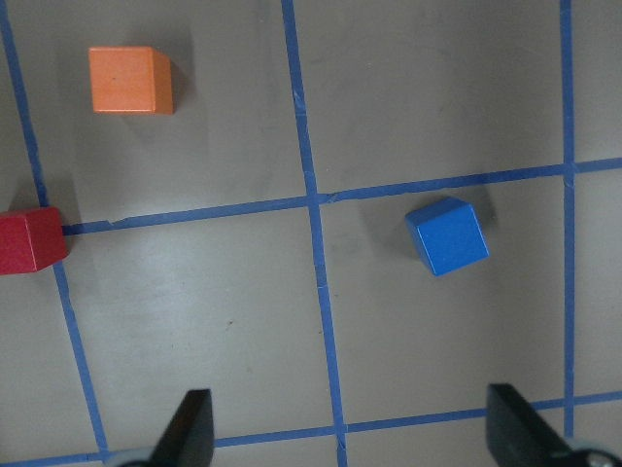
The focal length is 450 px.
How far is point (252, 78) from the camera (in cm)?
39.7
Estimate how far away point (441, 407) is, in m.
0.466
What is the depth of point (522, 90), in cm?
40.3
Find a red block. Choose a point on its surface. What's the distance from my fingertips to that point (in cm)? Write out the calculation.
Where the fingertips would meet: pixel (346, 396), depth ≈ 16.0 cm
Red block: pixel (33, 245), depth ≈ 37.7 cm
Ahead = object depth - fingertip depth = 37.7 - 16.0 = 21.7 cm
Right of the fingertips ≈ -24.6 cm
Down from the fingertips ≈ -4.8 cm
Distance = √(ahead² + right² + down²) = √(21.7² + (-24.6)² + (-4.8)²) = 33.2 cm
